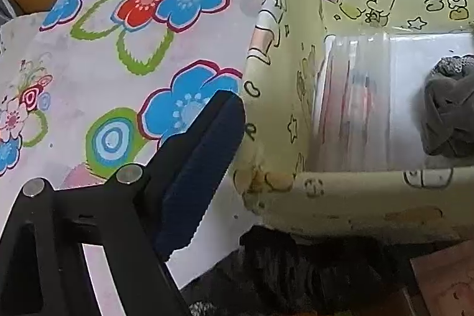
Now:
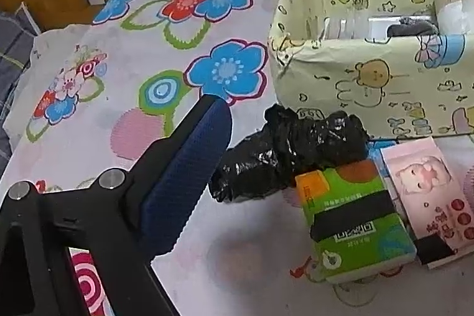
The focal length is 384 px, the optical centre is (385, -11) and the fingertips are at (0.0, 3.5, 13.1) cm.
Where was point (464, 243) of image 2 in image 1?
out of view
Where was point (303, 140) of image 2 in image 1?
[301, 278]
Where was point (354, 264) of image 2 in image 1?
out of view
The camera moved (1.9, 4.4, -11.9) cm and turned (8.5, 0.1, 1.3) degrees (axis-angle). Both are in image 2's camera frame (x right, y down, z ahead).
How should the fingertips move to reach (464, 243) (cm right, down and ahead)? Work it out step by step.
Same point in image 1: out of view, so can't triangulate
Depth ≈ 19.4 cm
Right of the camera ≈ 4.9 cm
Down from the camera ≈ 15.6 cm
From the fingertips = (right, down, depth) - fingertips = (4.9, 15.6, 19.4) - (0.0, 3.5, 13.1) = (4.9, 12.1, 6.3) cm
If I closed now, would that point be between the fingertips? no
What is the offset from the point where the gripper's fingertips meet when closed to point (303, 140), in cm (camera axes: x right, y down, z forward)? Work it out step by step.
Same point in image 1: (301, 278)
Lens distortion: too large to triangulate
Depth ≈ 21.5 cm
Right of the camera ≈ -4.9 cm
Down from the camera ≈ 9.1 cm
From the fingertips = (right, down, depth) - fingertips = (-4.9, 9.1, 21.5) - (0.0, 3.5, 13.1) = (-4.9, 5.6, 8.4) cm
If I closed now, would that point be between the fingertips? no
